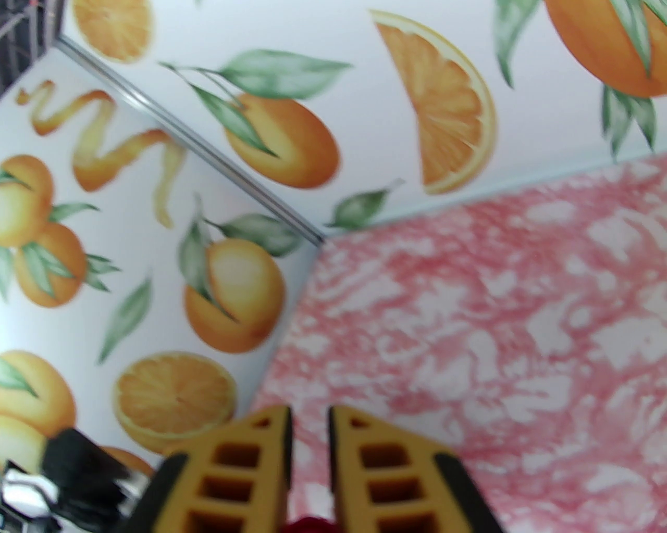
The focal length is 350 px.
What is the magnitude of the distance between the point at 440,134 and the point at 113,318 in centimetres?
72.7

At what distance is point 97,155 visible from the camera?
64.8 centimetres

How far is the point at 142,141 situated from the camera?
0.716 m

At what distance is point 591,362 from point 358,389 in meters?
0.359

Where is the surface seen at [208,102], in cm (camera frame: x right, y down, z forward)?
(-22.0, -31.2, 65.5)

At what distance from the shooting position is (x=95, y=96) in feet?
2.106

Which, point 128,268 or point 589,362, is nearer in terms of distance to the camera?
point 589,362

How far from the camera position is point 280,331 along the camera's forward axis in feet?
2.883

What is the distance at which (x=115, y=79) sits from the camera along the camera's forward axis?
656 millimetres

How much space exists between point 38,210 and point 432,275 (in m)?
0.795

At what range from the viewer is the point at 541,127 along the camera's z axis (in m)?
0.398

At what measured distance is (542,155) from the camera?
436 millimetres

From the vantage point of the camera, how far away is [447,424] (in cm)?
36.7

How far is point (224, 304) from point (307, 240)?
0.965 ft

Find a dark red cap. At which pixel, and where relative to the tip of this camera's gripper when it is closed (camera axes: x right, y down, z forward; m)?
(307,523), offset (-0.004, 0.025, -0.019)

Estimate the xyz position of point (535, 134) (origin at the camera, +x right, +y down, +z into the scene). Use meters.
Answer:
(0.333, -0.176, 0.414)

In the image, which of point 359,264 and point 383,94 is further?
point 359,264

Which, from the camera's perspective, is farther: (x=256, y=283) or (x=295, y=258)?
(x=295, y=258)
